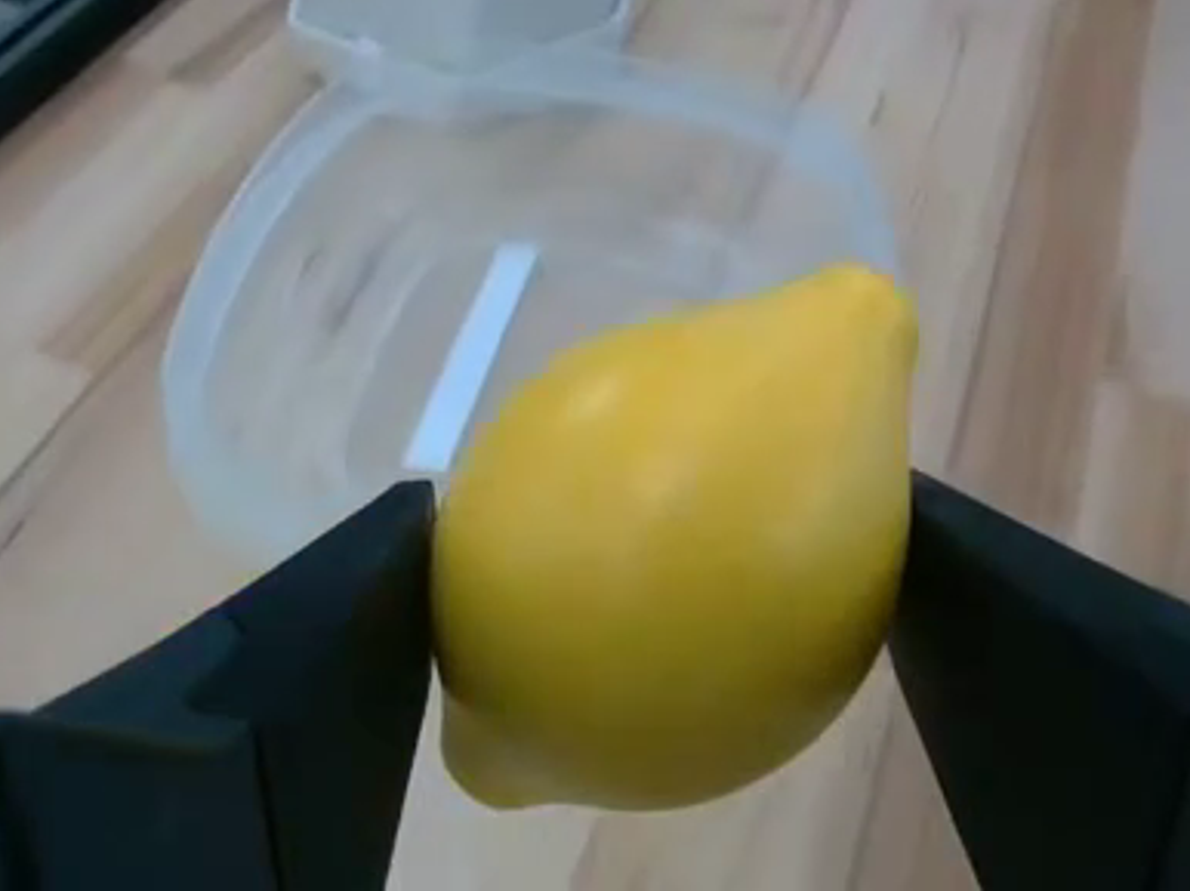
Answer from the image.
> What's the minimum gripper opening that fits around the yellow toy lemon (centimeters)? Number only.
4.2
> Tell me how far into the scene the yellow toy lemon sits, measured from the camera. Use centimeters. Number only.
8.2
